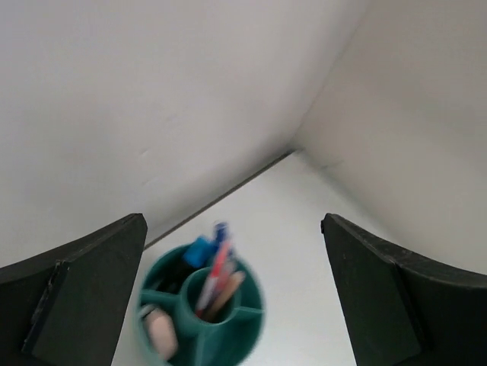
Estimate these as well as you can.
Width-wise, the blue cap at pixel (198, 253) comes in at 3.6 centimeters.
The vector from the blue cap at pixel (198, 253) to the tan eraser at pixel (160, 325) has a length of 8.7 centimeters.
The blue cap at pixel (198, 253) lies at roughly 35.7 centimeters from the camera.
